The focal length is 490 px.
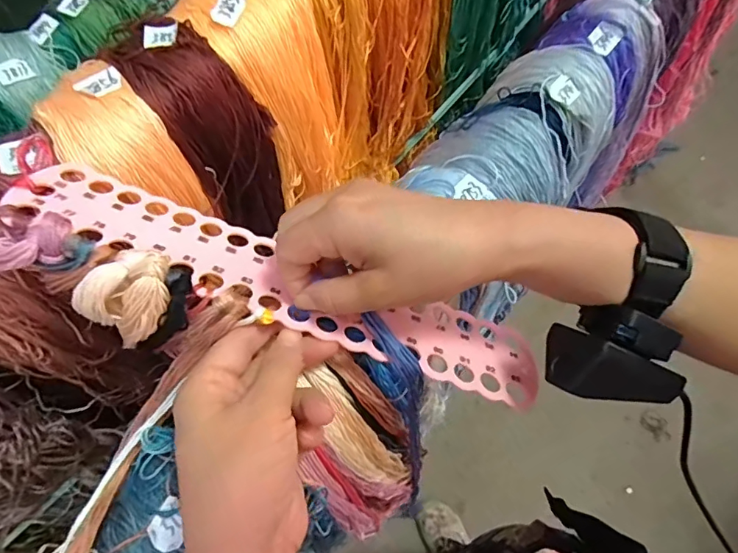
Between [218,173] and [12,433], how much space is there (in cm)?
21.2

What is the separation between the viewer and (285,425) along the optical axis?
0.20 m

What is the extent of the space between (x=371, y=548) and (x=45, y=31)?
1.13 metres

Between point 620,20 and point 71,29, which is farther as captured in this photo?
point 71,29

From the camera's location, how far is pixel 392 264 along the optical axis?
21.5cm

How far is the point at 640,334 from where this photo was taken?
224mm

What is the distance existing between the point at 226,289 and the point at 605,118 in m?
0.31

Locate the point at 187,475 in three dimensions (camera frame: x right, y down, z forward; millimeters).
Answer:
(-74, 81, 199)

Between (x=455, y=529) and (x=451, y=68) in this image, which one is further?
(x=455, y=529)

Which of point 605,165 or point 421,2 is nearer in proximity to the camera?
point 421,2

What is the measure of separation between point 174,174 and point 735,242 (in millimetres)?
313

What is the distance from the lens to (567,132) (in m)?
0.35

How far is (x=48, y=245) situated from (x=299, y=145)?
20.3cm

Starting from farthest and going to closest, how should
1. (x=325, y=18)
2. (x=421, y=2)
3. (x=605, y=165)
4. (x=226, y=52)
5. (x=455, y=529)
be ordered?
(x=455, y=529) > (x=605, y=165) > (x=421, y=2) > (x=325, y=18) > (x=226, y=52)

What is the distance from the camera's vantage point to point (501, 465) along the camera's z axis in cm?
115.5

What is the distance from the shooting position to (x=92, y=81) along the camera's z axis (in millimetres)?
277

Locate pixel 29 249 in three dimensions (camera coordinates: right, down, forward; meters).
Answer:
(-0.157, -0.012, 0.226)

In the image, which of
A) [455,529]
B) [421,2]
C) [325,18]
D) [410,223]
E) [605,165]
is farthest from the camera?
[455,529]

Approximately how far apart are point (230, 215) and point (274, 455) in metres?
0.22

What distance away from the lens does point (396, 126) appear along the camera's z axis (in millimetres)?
489

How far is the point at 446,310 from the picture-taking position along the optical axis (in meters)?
0.30

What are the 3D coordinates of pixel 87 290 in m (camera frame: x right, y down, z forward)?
(-0.129, 0.006, 0.225)

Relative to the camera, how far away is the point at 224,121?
31.1 cm
